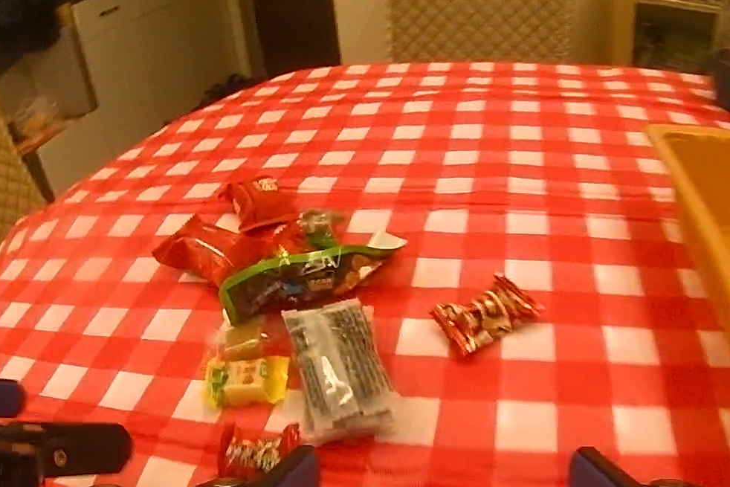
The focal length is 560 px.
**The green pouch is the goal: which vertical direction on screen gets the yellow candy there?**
up

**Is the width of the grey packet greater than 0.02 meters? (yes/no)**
Yes

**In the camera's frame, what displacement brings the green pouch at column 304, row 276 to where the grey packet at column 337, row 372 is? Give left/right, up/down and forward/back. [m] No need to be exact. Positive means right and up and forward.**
0.03, -0.05, -0.06

